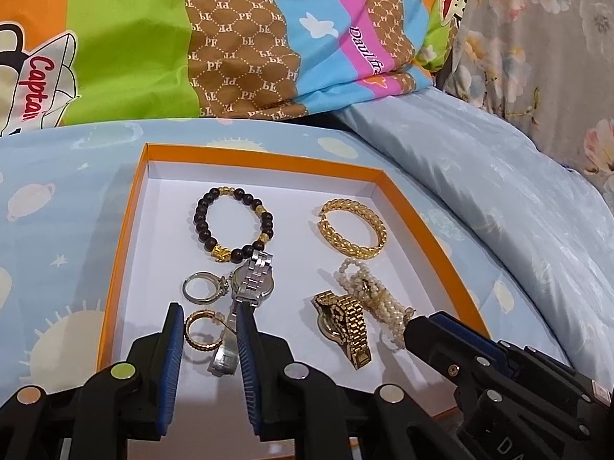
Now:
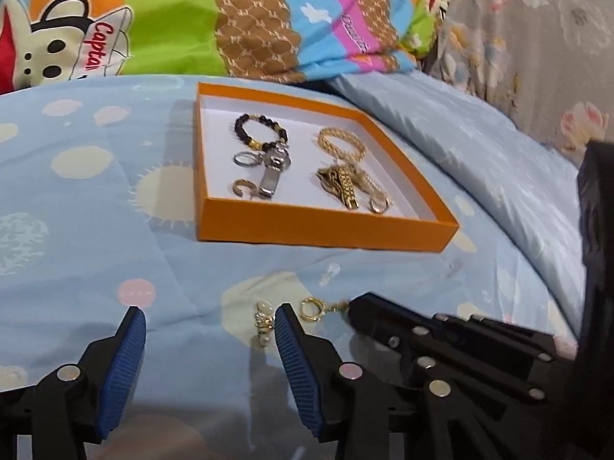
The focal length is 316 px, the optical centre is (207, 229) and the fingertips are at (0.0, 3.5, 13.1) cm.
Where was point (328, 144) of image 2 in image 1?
[334, 232]
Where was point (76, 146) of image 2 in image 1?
out of view
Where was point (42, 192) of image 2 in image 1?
out of view
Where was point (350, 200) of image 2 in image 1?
[358, 353]
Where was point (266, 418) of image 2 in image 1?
out of view
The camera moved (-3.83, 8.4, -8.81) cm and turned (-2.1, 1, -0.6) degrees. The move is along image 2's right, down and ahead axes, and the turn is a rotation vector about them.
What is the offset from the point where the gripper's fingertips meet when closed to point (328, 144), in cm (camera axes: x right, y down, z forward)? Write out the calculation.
Match in image 1: (334, 232)
Lens distortion: too large to triangulate
Depth ≈ 29.5 cm
Right of the camera ≈ 12.2 cm
Down from the camera ≈ -8.6 cm
Offset = (right, down, depth) - fingertips = (12.2, -8.6, 29.5) - (0.0, 3.5, 13.1) = (12.2, -12.1, 16.4) cm
Between the fingers? no
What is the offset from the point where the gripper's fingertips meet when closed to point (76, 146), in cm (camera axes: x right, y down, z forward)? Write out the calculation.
Match in image 1: out of view, so can't triangulate
Depth ≈ 24.3 cm
Right of the camera ≈ -11.0 cm
Down from the camera ≈ -7.0 cm
Offset = (right, down, depth) - fingertips = (-11.0, -7.0, 24.3) - (0.0, 3.5, 13.1) = (-11.0, -10.5, 11.2) cm
Between the fingers? no
